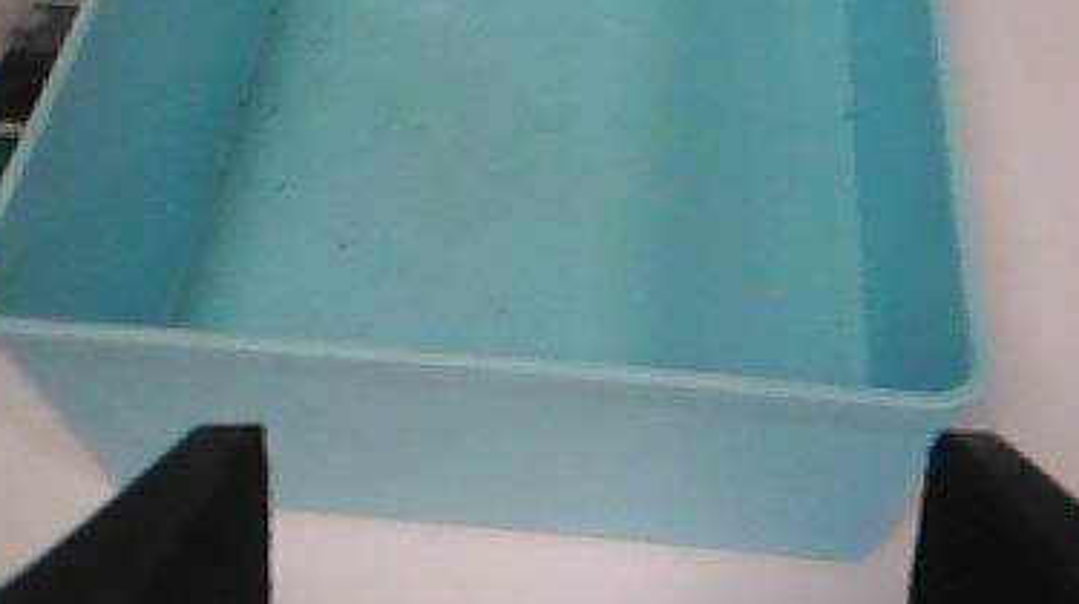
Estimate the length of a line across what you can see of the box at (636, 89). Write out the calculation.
Real span ≈ 23.6 cm
Endpoints: (70, 44), (947, 115)
Span in pixels = √((947 - 70)² + (115 - 44)²) = 880 px
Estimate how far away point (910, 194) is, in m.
0.399
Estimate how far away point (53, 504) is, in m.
0.407
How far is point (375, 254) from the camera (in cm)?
46.0
